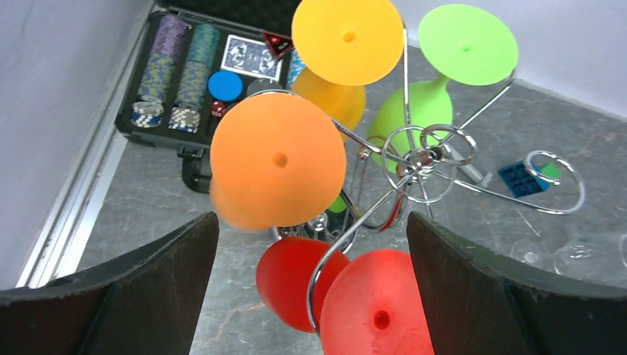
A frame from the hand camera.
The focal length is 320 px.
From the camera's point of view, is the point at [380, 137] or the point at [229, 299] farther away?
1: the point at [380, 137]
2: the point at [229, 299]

2: the point at [229, 299]

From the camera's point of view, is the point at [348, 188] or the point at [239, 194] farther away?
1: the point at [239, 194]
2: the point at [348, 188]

2: the point at [348, 188]

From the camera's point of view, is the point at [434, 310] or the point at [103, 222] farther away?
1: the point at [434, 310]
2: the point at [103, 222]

2: the point at [103, 222]

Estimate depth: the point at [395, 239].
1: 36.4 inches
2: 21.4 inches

2: 21.4 inches

